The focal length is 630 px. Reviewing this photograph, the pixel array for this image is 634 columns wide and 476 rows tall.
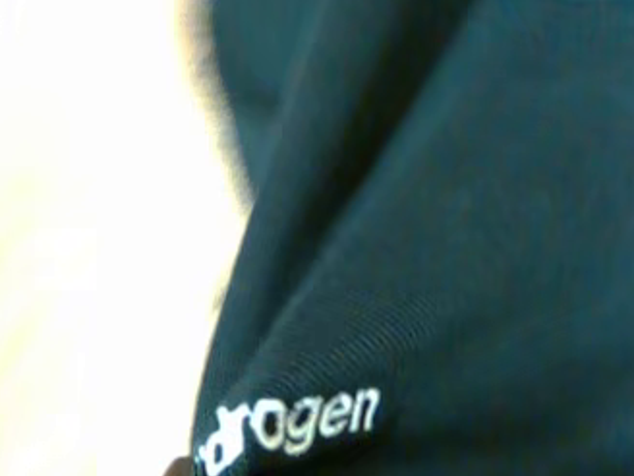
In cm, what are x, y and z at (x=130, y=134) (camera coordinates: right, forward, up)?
(-9.5, 31.2, 5.3)

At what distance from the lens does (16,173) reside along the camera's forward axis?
350 mm

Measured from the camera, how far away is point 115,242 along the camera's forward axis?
1.034ft

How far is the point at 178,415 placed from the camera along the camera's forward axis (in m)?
0.295

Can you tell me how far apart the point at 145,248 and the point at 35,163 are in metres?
0.097

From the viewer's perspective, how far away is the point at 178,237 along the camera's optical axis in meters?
0.297

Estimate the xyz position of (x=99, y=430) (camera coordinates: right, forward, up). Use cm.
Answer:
(-11.6, 31.8, -10.3)

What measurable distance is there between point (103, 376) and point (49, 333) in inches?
1.84

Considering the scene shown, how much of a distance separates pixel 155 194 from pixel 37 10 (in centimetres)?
14.2

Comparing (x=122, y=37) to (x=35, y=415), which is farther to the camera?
(x=35, y=415)

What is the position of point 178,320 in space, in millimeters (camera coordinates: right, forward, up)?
(-67, 296, -40)

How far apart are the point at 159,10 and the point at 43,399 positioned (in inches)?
8.73

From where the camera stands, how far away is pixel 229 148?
28.4 cm

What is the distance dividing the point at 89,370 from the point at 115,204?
0.299ft

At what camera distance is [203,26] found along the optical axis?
11.26 inches

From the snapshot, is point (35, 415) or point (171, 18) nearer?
point (171, 18)

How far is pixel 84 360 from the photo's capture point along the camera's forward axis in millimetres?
324

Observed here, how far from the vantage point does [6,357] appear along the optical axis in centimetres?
35.1

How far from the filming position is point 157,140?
0.304m

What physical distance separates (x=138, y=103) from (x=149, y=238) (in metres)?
0.069
